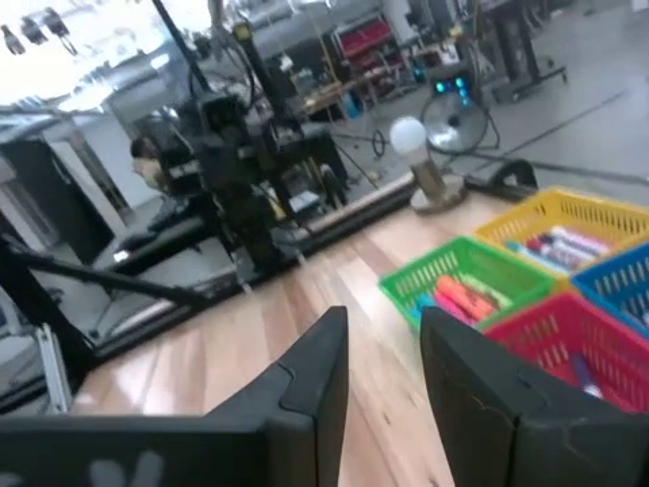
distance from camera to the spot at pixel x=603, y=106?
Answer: 330.4 cm
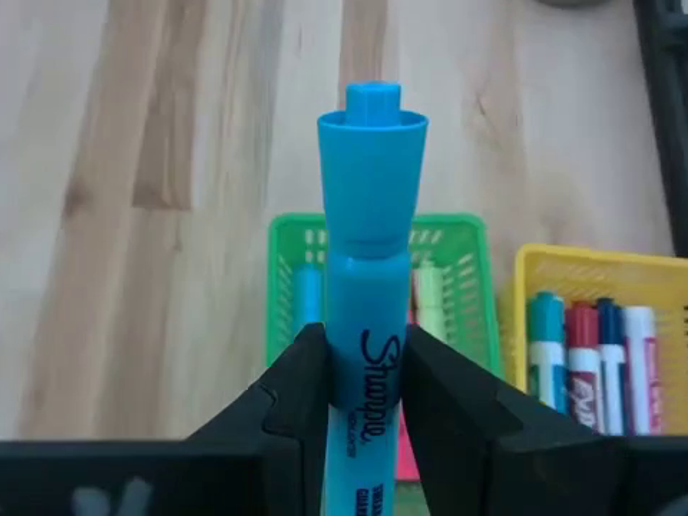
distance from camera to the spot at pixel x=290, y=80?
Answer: 32.9 cm
